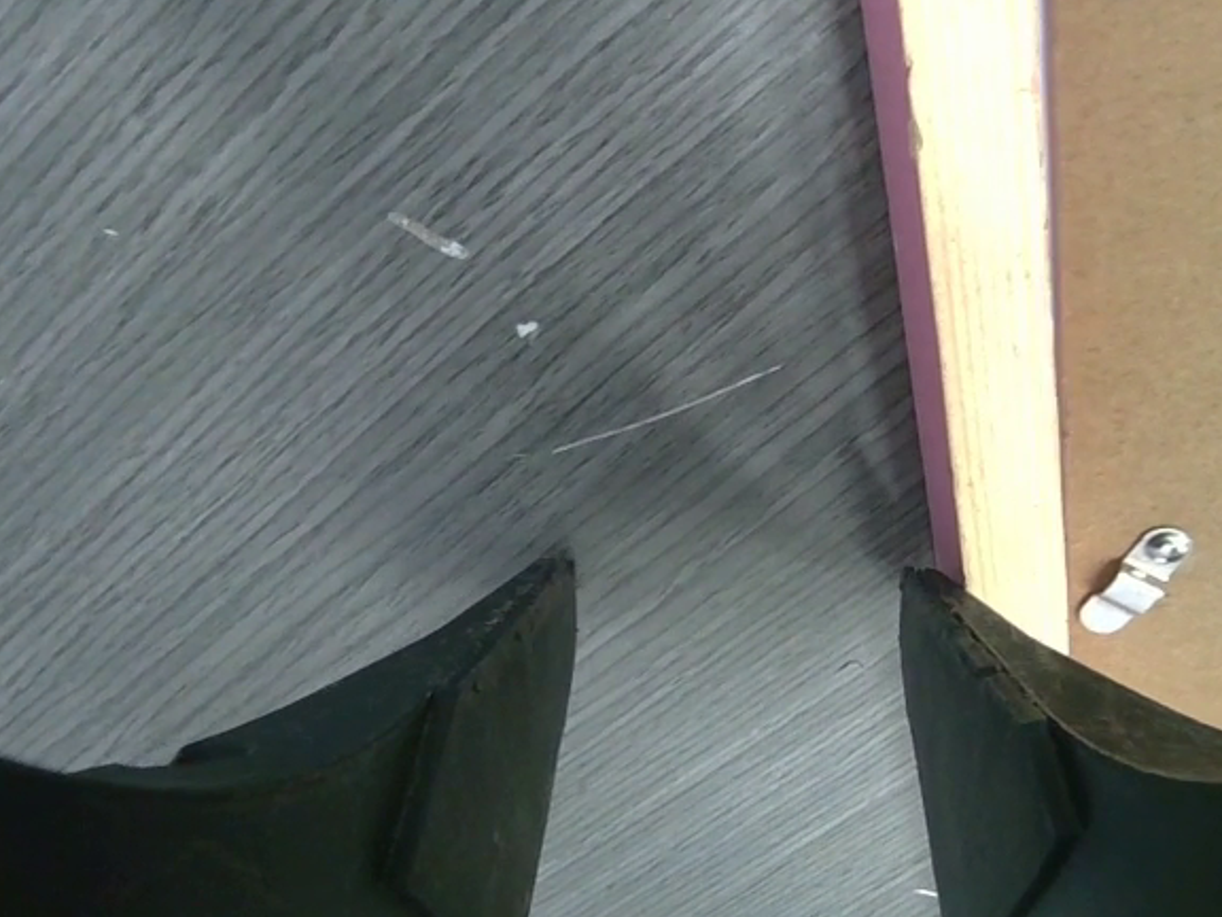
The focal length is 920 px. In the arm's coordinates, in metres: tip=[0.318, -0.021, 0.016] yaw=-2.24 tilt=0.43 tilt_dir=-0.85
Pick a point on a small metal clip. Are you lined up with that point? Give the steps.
Small metal clip: pixel (1159, 550)
Spot straight below the gripper: (733, 568)
Error right in the picture ~ 0.075 m
Error up in the picture ~ -0.001 m
Picture right, in the arm's axes = (cos(yaw), sin(yaw)) = (cos(-2.24), sin(-2.24)) = (-0.620, -0.784)
Picture up, in the arm's axes = (-sin(yaw), cos(yaw)) = (0.784, -0.620)
Move = error right * picture right + error up * picture up = 0.075 * (-0.620, -0.784) + (-0.001) * (0.784, -0.620) = (-0.047, -0.058) m
New position = tip + move = (0.318, -0.021) + (-0.047, -0.058) = (0.271, -0.079) m
Distance to move = sqrt((-0.047)**2 + (-0.058)**2) = 0.075 m
Lined up (within 0.02 m)? 0.075 >= 0.02, so no
